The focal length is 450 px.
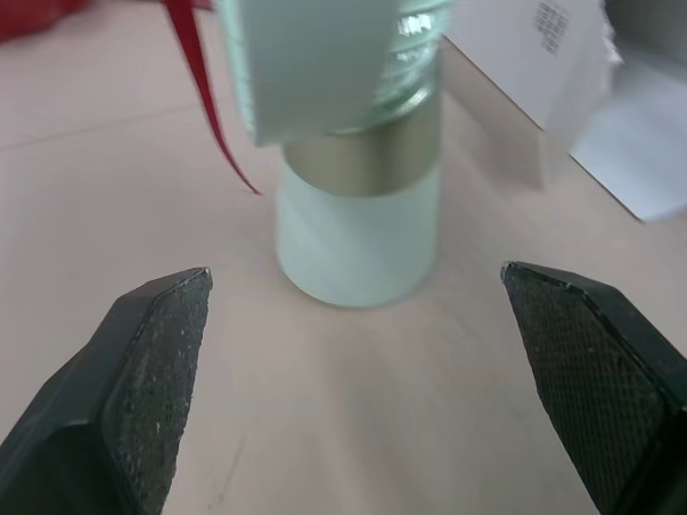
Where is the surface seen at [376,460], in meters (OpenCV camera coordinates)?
(0.012, 0.073, 0.161)

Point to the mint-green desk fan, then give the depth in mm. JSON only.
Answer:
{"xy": [360, 242], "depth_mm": 177}

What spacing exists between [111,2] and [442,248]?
36.3cm

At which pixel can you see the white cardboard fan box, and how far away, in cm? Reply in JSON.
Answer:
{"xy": [517, 48], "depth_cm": 28.2}

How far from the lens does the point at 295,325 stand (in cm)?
19.4

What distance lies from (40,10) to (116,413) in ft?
1.231

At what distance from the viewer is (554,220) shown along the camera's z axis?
24.0 cm

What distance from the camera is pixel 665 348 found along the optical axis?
0.065m

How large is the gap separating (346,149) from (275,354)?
88 millimetres

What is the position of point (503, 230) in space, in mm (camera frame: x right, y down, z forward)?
(82, -14, 233)

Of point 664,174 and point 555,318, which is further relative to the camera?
point 664,174

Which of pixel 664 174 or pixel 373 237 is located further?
pixel 664 174

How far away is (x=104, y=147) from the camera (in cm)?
26.0

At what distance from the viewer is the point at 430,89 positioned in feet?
0.491

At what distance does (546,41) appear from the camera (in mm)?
258

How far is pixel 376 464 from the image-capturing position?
160 millimetres

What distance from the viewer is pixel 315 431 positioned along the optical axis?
16.7 cm

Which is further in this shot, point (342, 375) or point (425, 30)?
point (342, 375)
